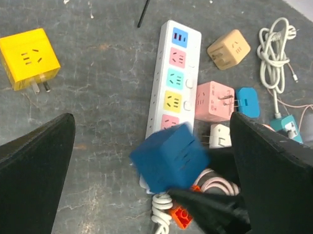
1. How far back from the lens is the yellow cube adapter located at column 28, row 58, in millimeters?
339 millimeters or so.
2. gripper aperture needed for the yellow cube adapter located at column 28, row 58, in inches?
Probably around 2.5 inches.
